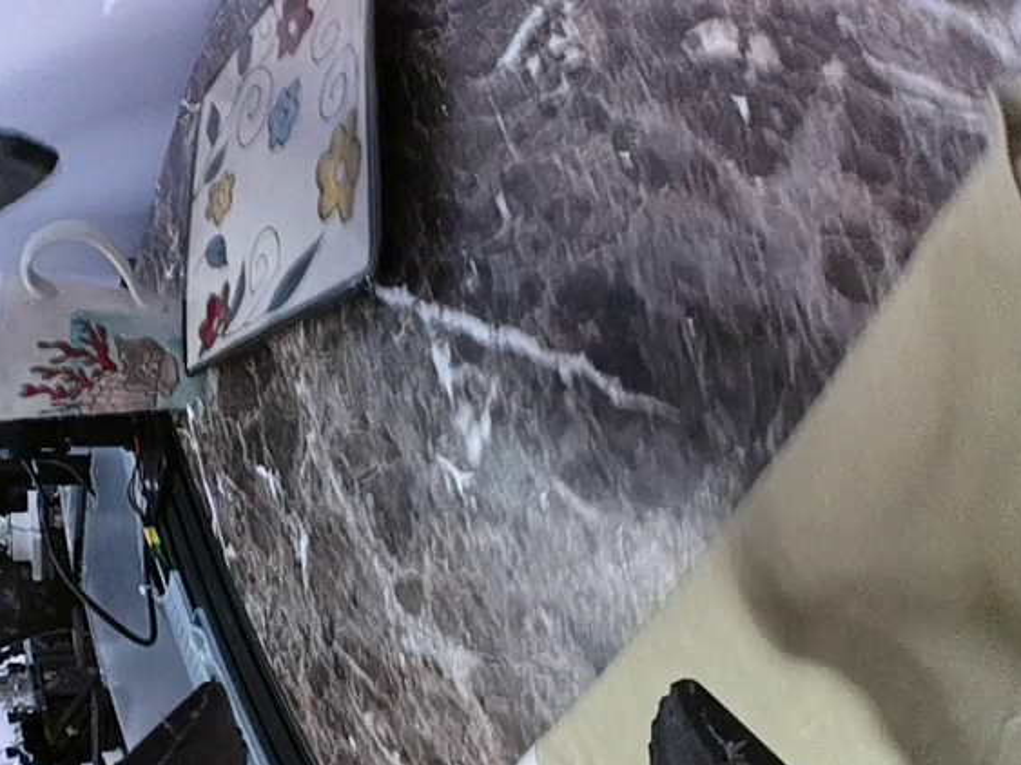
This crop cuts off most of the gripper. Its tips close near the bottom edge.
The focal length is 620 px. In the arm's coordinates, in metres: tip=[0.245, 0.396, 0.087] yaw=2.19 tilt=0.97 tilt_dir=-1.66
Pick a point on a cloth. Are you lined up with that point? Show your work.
Cloth: at (858, 615)
Where the gripper would land if lowered vertically: (643, 674)
Gap right in the image ≈ 0.052 m
Gap up in the image ≈ 0.017 m
Image right, in the arm's axes = (cos(yaw), sin(yaw)) = (cos(2.19), sin(2.19)) = (-0.580, 0.814)
Image up, in the arm's axes = (-sin(yaw), cos(yaw)) = (-0.814, -0.580)
Move = gap right * image right + gap up * image up = 0.052 * (-0.580, 0.814) + 0.017 * (-0.814, -0.580) = (-0.044, 0.032) m
Goal = tip + move = (0.245, 0.396) + (-0.044, 0.032) = (0.201, 0.428) m
Distance to move = sqrt((-0.044)^2 + 0.032^2) = 0.054 m
Lined up (within 0.02 m)? 0.054 >= 0.02, so no
